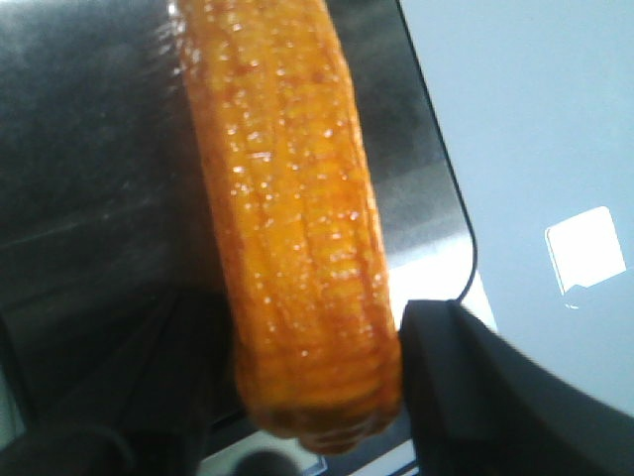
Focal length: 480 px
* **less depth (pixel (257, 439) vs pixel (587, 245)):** Pixel (257, 439)
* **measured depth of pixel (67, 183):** 123 mm
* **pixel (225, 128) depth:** 100 mm
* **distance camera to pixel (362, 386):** 97 mm
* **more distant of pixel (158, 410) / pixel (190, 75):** Pixel (190, 75)
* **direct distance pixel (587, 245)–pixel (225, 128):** 201 mm
